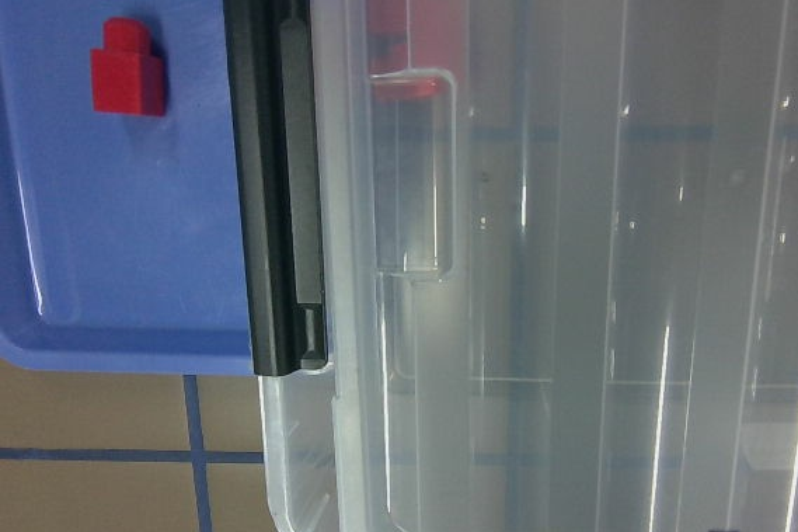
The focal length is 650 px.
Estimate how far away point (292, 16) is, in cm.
25.6
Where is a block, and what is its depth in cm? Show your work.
Pixel: (128, 72)
Edge pixels: (128, 18), (128, 114)
Size in the image = 114 - 18 = 96 px
Real size ~ 5.8 cm
Depth = focal length * real size / size in the image = 650 * 5.8 / 96 = 39.3 cm
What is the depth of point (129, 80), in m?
0.398
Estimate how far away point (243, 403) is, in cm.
48.4
